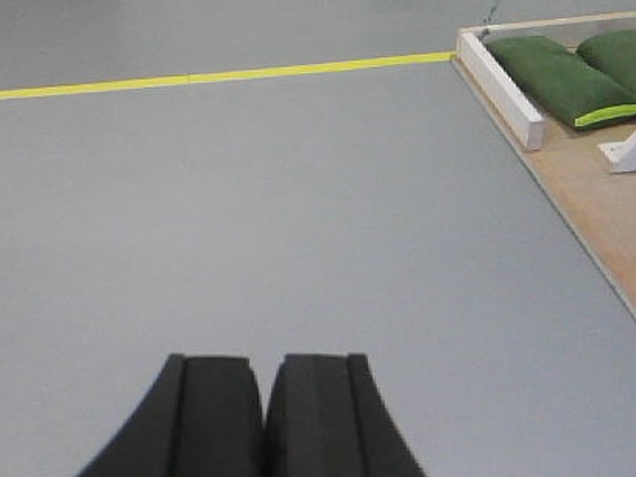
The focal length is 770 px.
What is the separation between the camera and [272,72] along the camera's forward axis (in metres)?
2.205

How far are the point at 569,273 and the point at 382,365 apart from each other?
438mm

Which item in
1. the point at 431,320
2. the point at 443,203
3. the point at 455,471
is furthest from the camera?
the point at 443,203

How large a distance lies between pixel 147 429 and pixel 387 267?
4.632 feet

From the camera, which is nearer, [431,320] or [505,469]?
[505,469]

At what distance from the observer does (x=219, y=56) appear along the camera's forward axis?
7.569ft

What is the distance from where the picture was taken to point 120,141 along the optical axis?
192.6 centimetres

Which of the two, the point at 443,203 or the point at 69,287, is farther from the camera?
the point at 443,203

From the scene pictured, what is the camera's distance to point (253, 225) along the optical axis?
5.355 ft

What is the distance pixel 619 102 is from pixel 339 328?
0.946m

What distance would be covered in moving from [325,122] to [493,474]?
106.5cm

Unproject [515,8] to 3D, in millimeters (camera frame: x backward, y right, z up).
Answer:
(-2556, 643, 755)

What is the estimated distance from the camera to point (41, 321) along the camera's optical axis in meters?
1.412

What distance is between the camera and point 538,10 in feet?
8.326

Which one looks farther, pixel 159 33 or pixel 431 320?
pixel 159 33

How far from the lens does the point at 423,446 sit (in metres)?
1.181

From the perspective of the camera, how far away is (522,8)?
2.554 meters

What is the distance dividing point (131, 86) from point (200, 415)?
7.101ft

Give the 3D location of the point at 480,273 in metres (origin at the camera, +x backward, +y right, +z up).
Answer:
(-1.498, 0.309, -0.066)

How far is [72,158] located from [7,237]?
1.049ft

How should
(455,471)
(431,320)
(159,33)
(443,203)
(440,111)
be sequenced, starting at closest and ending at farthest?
(455,471)
(431,320)
(443,203)
(440,111)
(159,33)

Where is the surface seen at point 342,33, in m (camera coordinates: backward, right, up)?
(-2.412, 0.075, 0.645)

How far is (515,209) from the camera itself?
1652mm
